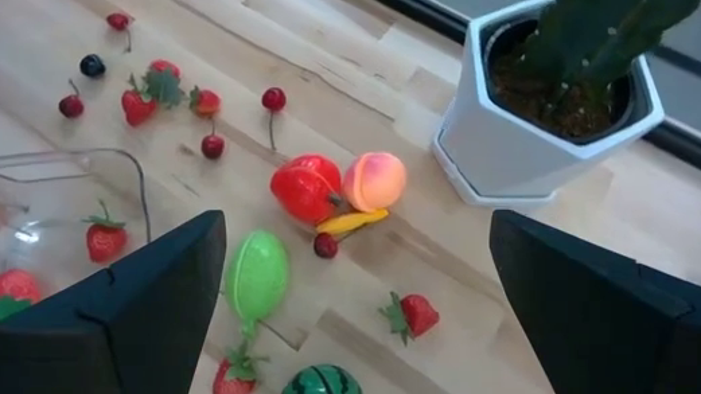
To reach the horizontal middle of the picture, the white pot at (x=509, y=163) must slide left.
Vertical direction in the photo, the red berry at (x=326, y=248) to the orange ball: up.
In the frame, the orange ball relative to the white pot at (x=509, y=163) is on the left.
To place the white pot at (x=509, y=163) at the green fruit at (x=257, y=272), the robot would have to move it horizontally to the left in the image.
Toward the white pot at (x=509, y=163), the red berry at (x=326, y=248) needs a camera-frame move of 14.0 centimetres to the right, 7.4 centimetres up and 4.6 centimetres back.
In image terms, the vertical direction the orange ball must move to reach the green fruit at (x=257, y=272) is down.
